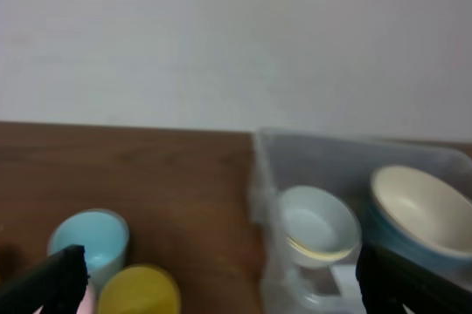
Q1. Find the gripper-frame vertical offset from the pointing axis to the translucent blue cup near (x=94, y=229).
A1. 15.9 centimetres down.

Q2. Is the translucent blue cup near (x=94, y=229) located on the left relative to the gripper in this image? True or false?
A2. True.

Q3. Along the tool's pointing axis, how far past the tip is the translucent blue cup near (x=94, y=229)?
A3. ~20.0 centimetres.

